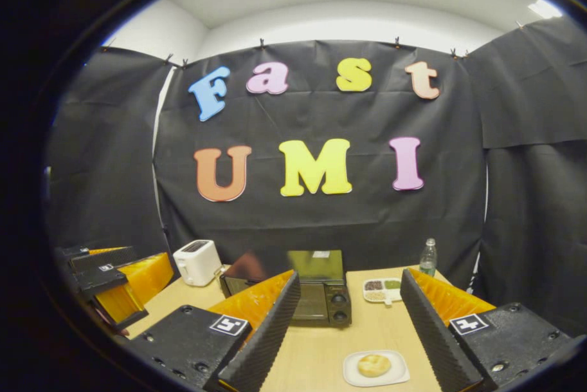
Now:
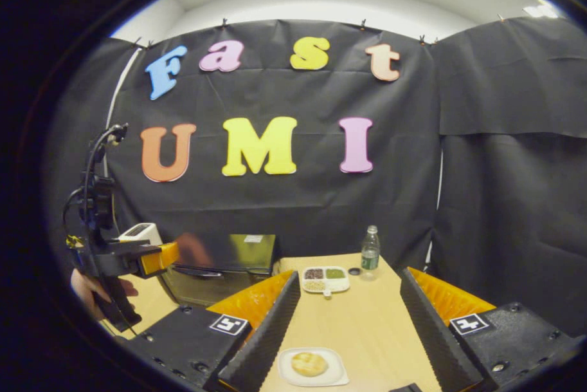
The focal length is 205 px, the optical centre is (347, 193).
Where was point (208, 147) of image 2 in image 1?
[265, 169]
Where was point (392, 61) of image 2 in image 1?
[431, 78]
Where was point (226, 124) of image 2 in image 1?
[282, 146]
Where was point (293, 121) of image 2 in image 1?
[346, 143]
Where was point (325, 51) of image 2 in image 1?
[368, 72]
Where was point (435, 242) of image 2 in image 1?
[483, 252]
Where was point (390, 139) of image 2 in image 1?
[438, 156]
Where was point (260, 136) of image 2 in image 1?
[315, 157]
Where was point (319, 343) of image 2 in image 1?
[383, 346]
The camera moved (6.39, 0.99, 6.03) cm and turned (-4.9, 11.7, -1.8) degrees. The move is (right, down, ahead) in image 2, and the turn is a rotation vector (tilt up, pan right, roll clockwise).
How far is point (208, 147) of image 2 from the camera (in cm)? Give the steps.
Same point in image 1: (265, 169)
Lens distortion: too large to triangulate
Estimated depth ≈ 77.5 cm
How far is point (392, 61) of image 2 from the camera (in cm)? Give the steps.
Same point in image 1: (431, 78)
Lens distortion: too large to triangulate
Estimated depth ≈ 93.3 cm
